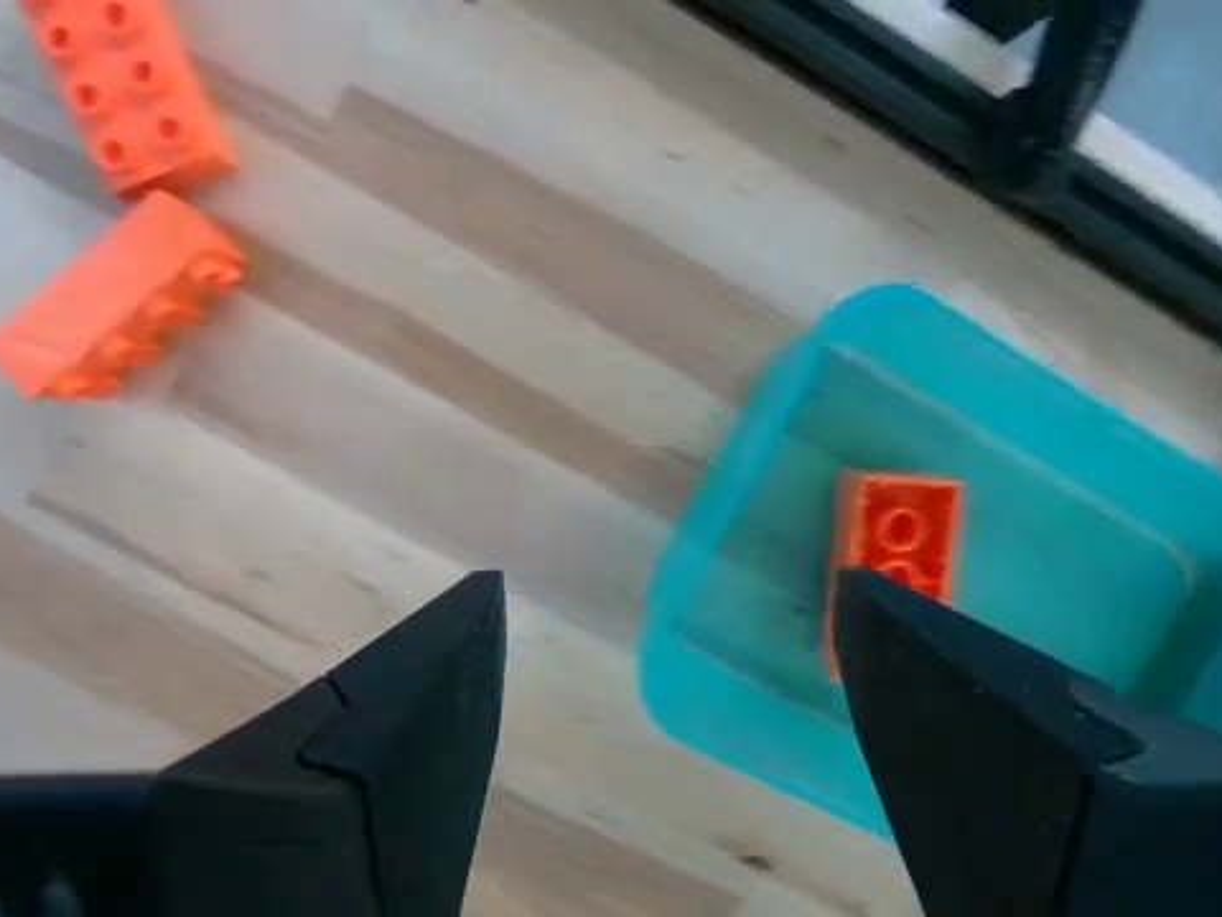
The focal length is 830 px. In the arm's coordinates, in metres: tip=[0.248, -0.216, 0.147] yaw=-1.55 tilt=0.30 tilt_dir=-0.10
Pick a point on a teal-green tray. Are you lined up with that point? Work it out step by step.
Teal-green tray: pixel (714, 597)
Where the gripper would land: (617, 487)
Error right in the picture ≈ 0.032 m
Error up in the picture ≈ -0.037 m
Picture right, in the arm's axes = (cos(yaw), sin(yaw)) = (cos(-1.55), sin(-1.55)) = (0.021, -1.000)
Picture up, in the arm's axes = (-sin(yaw), cos(yaw)) = (1.000, 0.021)
Move = error right × picture right + error up × picture up = 0.032 × (0.021, -1.000) + (-0.037) × (1.000, 0.021) = (-0.036, -0.033) m
Goal = tip + move = (0.248, -0.216) + (-0.036, -0.033) = (0.212, -0.249) m
Length of the move = √((-0.036)² + (-0.033)²) = 0.049 m
Lined up (within 0.02 m)? 0.049 ≥ 0.02, so no
